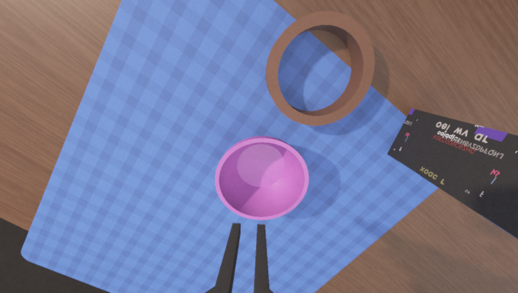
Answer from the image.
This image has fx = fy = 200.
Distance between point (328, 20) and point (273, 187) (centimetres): 17 cm
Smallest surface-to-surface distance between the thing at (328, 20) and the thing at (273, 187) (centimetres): 2 cm
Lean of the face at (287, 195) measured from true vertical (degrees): 21°
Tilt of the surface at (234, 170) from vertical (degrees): 37°
